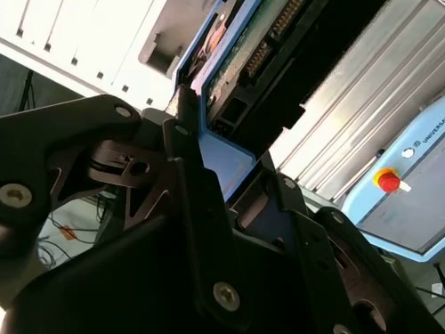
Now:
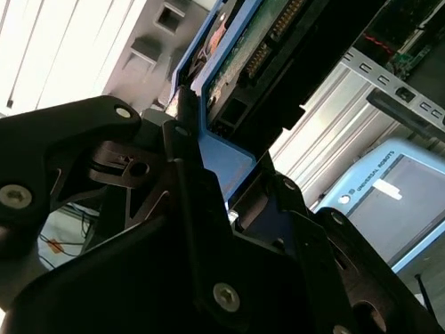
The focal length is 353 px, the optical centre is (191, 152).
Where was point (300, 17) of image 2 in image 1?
moved
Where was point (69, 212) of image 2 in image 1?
[84, 196]
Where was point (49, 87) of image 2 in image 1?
[92, 27]
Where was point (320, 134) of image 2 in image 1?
[384, 81]
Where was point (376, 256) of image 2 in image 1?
on the gripper
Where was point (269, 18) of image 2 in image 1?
moved
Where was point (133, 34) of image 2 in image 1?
out of view
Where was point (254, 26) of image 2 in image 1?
moved
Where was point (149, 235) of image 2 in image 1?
on the gripper
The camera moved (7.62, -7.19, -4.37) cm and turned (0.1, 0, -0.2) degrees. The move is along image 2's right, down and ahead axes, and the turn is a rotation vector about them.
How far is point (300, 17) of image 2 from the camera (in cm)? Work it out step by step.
Match in image 1: it moved, so can't triangulate
Estimated depth: about 11.5 cm
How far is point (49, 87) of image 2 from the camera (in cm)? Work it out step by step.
Match in image 1: (92, 27)
Lens distortion: small
Without the rotation = (92, 27) rotated by (-0.1, 0, 0.2) degrees = (92, 27)
Shift in y = 27 - 87 = -60 px
Pixels from centre = 27 - 152 = -125 px
Depth = (focal length * move down - pixels from centre * move ahead) / shift = (353 * (-7.19) - (-125) * (-4.37)) / (-60) = (-2538.07 - 546.25) / (-60) = -3084.32 / (-60) = 51.4 cm
